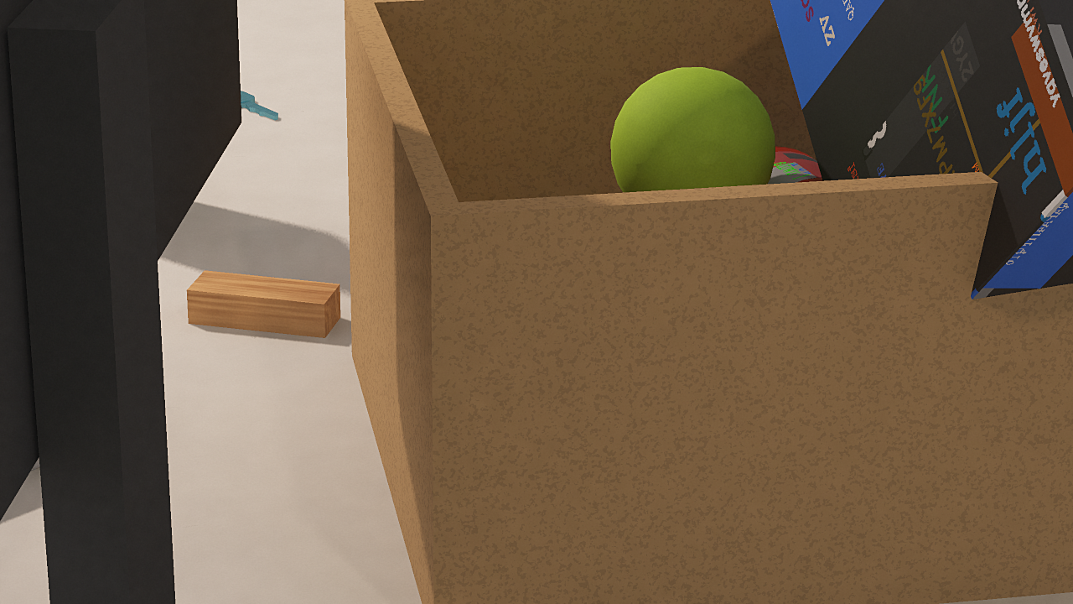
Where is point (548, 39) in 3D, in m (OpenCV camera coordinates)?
(0.005, -0.114, 1.156)

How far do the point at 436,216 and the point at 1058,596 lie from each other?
29.2 centimetres

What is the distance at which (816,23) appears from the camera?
1.063 metres

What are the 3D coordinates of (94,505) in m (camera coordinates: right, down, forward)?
(-0.132, 0.061, 0.795)

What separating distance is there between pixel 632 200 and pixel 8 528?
0.304 meters

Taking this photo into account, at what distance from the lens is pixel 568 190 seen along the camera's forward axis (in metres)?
1.185

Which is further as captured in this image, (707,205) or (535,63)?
(535,63)

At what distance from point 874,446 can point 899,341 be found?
0.139 ft

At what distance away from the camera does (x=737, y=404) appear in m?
0.959

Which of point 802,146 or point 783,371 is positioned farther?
point 802,146

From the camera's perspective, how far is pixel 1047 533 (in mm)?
1005

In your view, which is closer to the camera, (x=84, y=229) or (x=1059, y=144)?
(x=84, y=229)

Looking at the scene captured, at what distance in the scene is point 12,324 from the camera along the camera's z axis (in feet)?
2.498

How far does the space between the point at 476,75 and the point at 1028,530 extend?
320 millimetres

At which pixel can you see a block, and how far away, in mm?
[264,304], 1229 mm

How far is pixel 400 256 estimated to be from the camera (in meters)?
1.003

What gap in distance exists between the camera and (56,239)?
76.2cm

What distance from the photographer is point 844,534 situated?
38.93 inches
